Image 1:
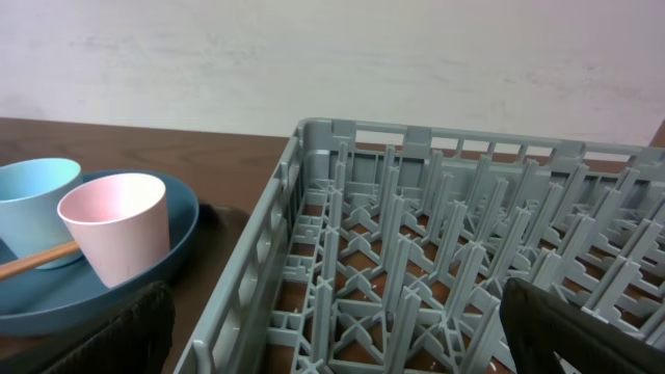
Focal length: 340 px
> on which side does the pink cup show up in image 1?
left
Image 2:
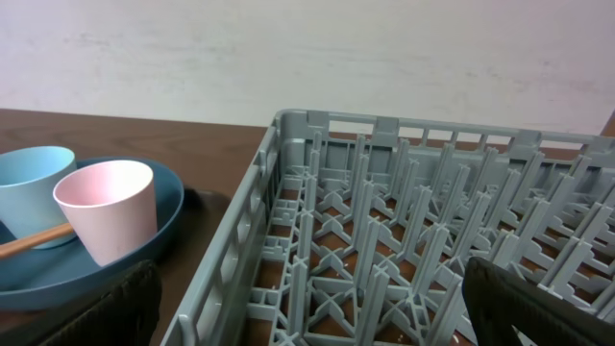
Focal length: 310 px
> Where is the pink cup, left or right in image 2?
left
